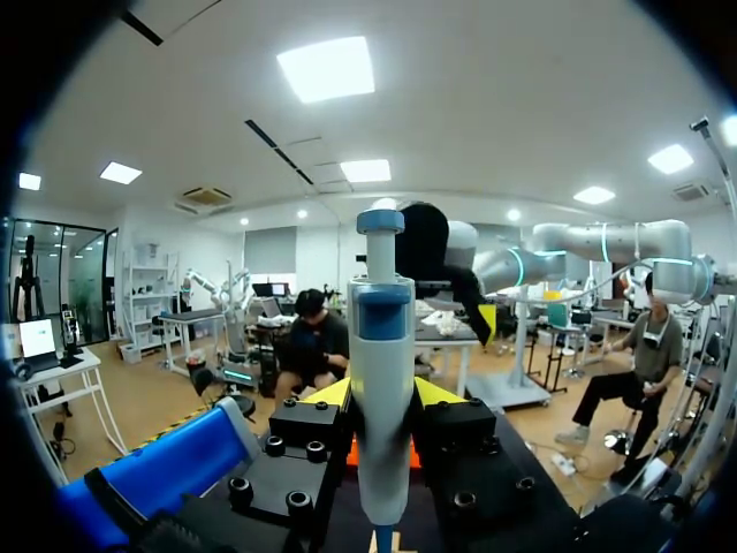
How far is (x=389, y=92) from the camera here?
1.472m

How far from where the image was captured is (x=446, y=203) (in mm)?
4055

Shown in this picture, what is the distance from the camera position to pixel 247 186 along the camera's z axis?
3033 millimetres

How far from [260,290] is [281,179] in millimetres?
3238

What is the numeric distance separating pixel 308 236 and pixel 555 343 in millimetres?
5787

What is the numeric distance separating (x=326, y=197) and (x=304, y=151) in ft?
4.611

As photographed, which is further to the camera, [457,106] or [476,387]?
[476,387]

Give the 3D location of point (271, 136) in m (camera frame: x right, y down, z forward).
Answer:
(-1.090, -1.519, 1.918)

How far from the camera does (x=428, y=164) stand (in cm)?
277.8

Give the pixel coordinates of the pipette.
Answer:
(380, 334)

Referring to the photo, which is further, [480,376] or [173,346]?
[173,346]

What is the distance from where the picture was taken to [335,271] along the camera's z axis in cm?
543.4

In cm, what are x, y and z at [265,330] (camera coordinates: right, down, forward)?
(-107.0, 38.7, 208.1)

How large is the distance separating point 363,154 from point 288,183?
1.330 meters

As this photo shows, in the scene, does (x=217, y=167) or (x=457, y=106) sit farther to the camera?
(x=217, y=167)

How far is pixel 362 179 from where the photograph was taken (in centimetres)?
316.4

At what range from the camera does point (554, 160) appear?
6.914ft

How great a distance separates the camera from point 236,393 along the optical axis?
203.9 cm
